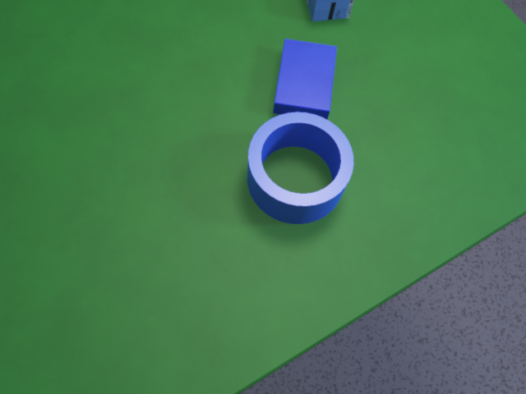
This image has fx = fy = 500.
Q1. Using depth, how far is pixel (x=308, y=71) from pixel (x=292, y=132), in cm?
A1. 9

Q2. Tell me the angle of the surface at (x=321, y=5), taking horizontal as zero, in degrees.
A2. 90

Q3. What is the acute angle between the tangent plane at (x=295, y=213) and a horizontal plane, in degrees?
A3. 90

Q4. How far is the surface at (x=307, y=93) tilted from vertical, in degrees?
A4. 90

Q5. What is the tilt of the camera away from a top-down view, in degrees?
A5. 24

